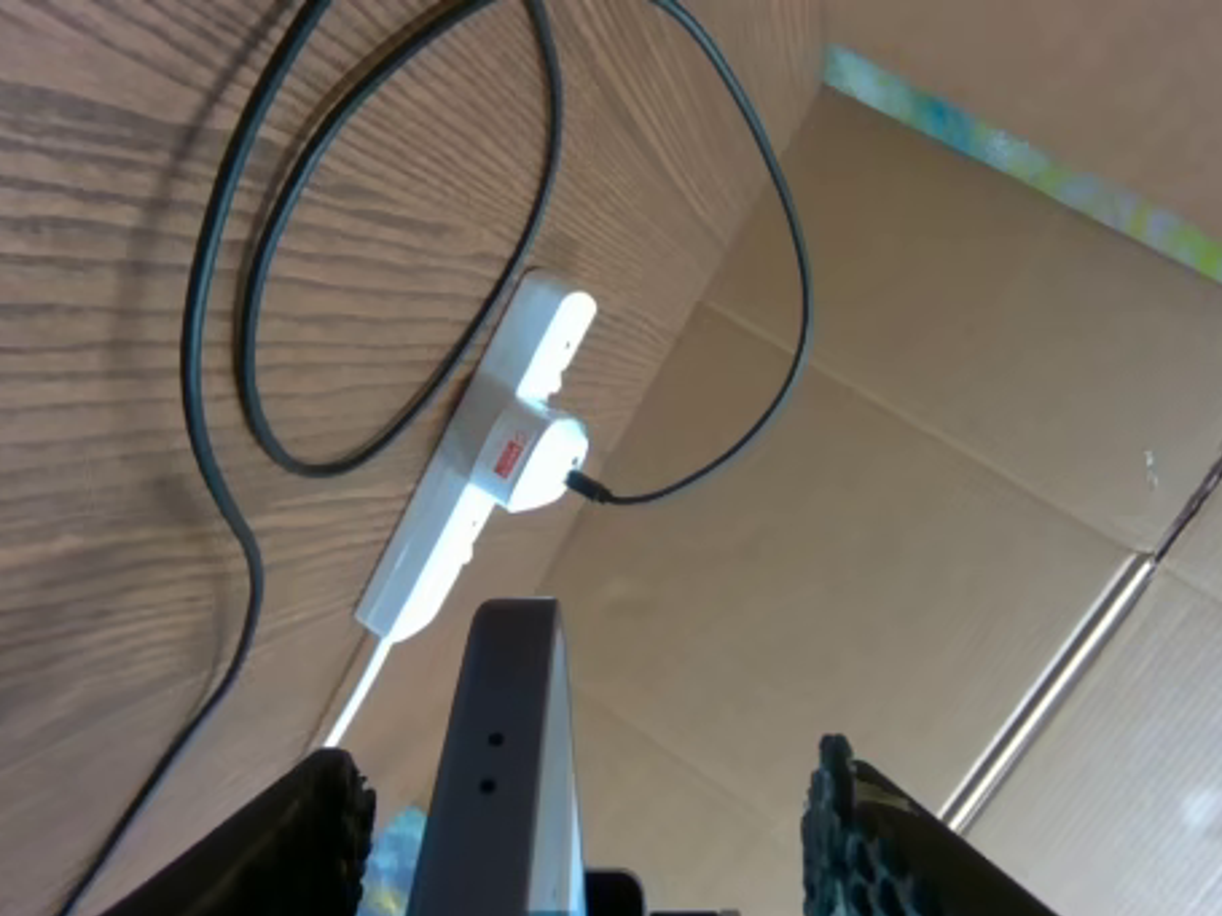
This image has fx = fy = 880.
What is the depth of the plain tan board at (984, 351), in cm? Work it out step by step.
Physical size ≈ 20.4 cm
Opposite edges: (942, 434), (1059, 205)
Size in pixels = √((1059 - 942)² + (434 - 205)²) = 257 px
Distance from the camera = focal length · physical size / size in pixels = 880 · 20.4 / 257 = 69.9 cm
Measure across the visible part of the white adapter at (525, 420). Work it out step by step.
Physical size ≈ 20.0 cm
Opposite edges: (420, 630), (588, 297)
Size in pixels = √((588 - 420)² + (630 - 297)²) = 373 px
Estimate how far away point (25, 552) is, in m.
0.224
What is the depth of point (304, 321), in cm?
27.8
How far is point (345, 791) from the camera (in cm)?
8.8
